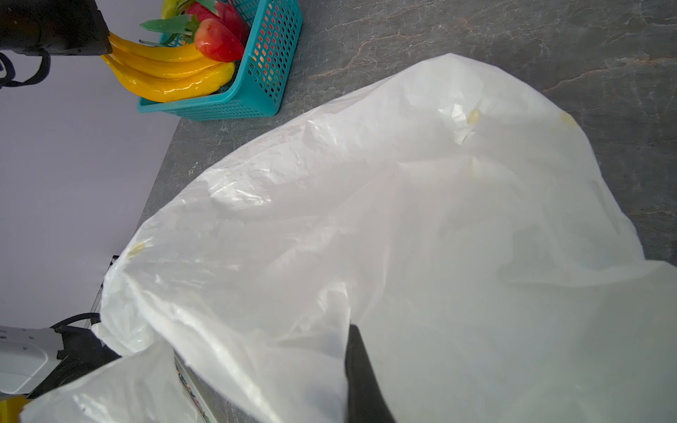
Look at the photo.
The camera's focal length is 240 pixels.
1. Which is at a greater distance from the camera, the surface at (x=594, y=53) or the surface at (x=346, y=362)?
the surface at (x=594, y=53)
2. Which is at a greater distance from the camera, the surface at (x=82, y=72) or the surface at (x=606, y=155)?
the surface at (x=82, y=72)
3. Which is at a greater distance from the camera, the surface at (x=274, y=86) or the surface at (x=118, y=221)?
the surface at (x=118, y=221)
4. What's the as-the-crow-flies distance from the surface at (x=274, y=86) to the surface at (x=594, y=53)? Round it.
40 centimetres
